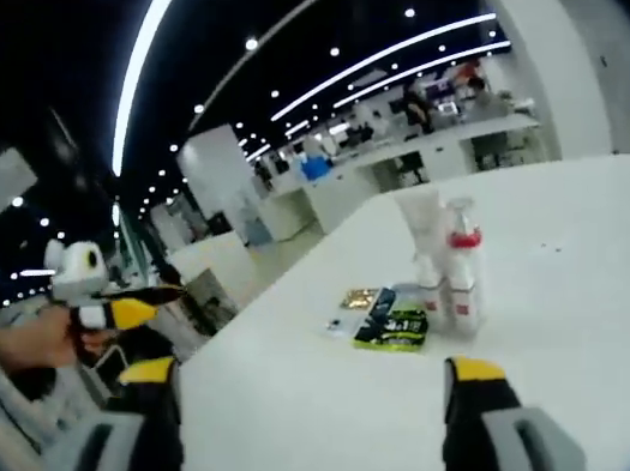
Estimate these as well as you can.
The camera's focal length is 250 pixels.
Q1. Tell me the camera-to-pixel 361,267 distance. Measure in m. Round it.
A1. 0.6

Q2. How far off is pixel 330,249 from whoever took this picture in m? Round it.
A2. 0.8

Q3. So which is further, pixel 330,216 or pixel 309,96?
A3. pixel 309,96

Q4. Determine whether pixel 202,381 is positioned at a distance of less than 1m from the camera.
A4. Yep

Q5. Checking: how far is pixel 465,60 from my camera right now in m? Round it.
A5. 3.7

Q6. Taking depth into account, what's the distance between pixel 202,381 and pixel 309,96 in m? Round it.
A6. 5.5

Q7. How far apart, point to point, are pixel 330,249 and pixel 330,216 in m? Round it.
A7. 2.3

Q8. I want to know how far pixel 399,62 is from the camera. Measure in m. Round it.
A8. 4.4

